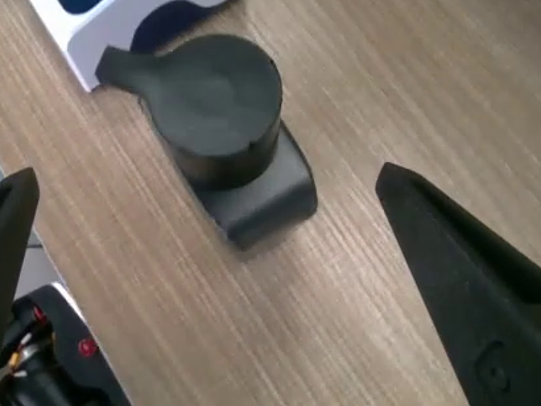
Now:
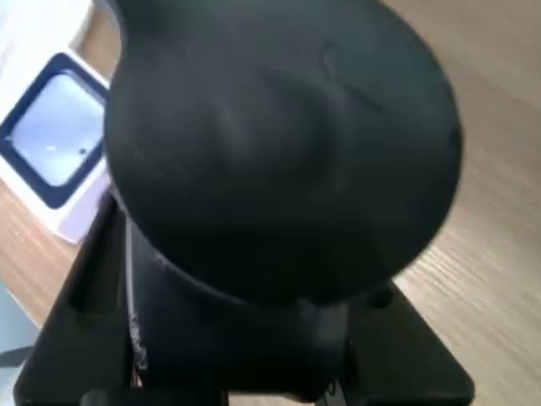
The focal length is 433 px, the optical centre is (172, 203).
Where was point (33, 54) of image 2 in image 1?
out of view
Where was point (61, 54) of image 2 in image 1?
out of view
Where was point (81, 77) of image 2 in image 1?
out of view
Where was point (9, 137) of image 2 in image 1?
out of view
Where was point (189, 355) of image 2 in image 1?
moved
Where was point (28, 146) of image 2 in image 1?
out of view
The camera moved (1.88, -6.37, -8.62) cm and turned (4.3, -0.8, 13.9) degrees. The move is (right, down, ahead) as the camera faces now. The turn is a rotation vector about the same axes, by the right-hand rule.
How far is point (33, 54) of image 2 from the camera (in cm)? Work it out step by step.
In image 1: out of view, so can't triangulate
Depth by eye ≈ 35.9 cm
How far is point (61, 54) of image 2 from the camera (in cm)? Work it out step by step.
In image 1: out of view, so can't triangulate
Depth by eye ≈ 30.1 cm
